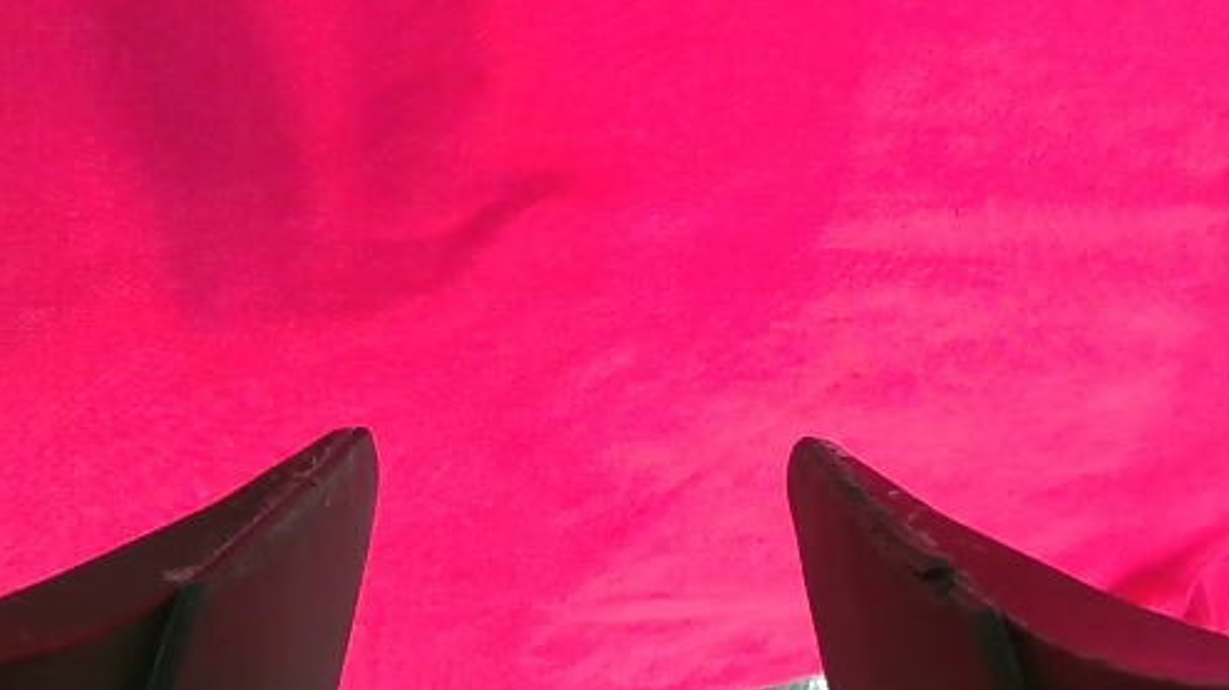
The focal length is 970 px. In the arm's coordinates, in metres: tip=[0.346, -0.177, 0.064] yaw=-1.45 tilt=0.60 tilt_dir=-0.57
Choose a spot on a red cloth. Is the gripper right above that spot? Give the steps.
Red cloth: at (599, 117)
Spot straight below the gripper: (486, 342)
Error right in the picture ≈ 0.023 m
Error up in the picture ≈ 0.043 m
Picture right, in the arm's axes = (cos(yaw), sin(yaw)) = (cos(-1.45), sin(-1.45)) = (0.121, -0.993)
Picture up, in the arm's axes = (-sin(yaw), cos(yaw)) = (0.993, 0.121)
Move = error right * picture right + error up * picture up = 0.023 * (0.121, -0.993) + 0.043 * (0.993, 0.121) = (0.045, -0.018) m
Goal = tip + move = (0.346, -0.177) + (0.045, -0.018) = (0.391, -0.195) m
Length of the move = sqrt(0.045^2 + (-0.018)^2) = 0.048 m
Lined up (within 0.02 m)? 0.048 >= 0.02, so no
